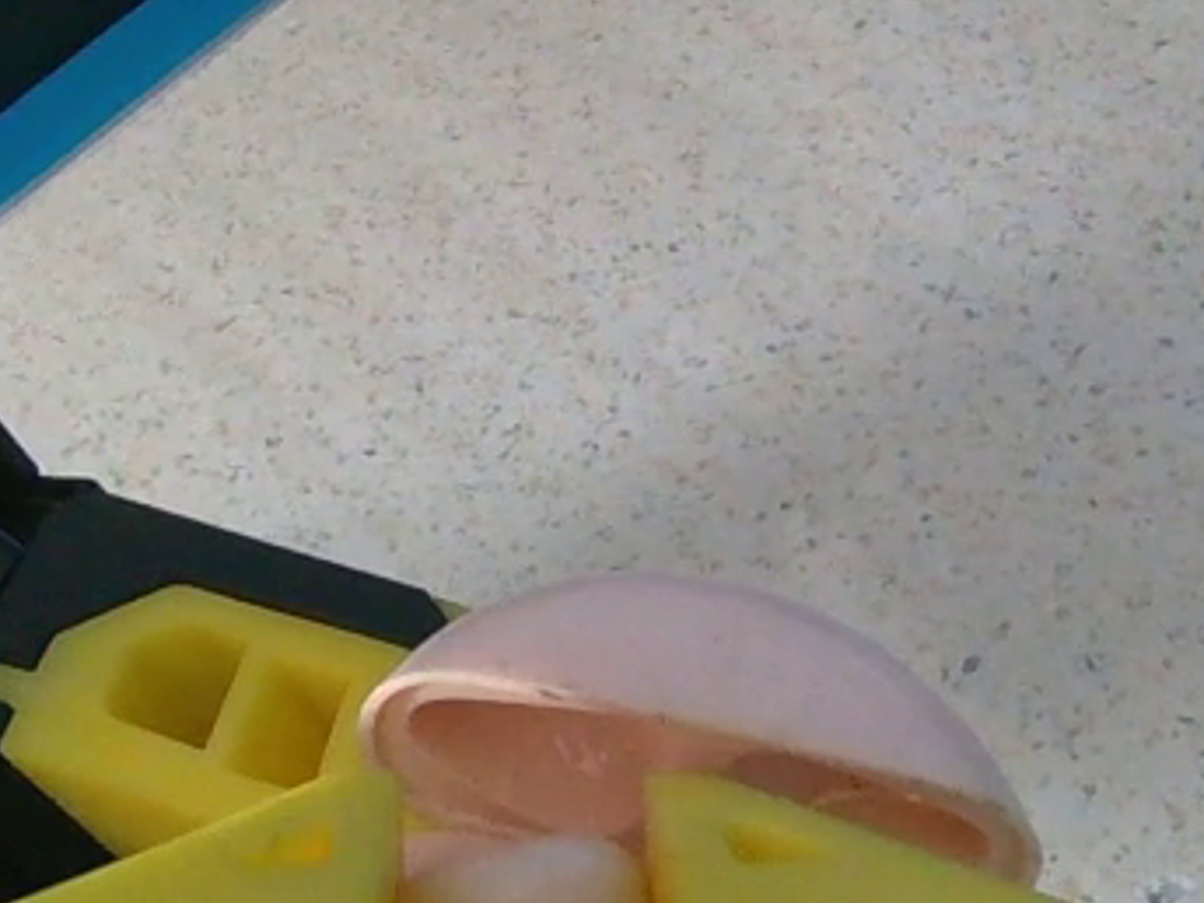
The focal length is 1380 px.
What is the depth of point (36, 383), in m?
0.490
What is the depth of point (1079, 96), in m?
0.424
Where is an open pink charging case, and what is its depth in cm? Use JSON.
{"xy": [712, 708], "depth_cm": 9.0}
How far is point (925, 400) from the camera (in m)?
0.377
